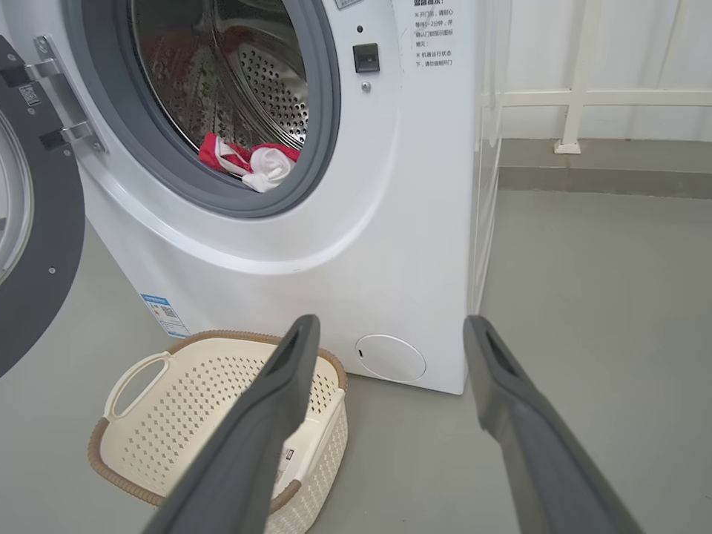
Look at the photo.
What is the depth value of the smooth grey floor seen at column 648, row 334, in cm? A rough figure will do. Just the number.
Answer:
57
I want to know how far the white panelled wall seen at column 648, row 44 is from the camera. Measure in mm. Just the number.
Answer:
847
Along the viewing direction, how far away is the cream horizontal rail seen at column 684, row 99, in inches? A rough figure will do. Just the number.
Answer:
33
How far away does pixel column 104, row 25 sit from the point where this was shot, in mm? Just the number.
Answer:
418
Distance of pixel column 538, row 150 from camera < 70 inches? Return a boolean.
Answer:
true
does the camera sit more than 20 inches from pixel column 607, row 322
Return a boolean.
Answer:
true
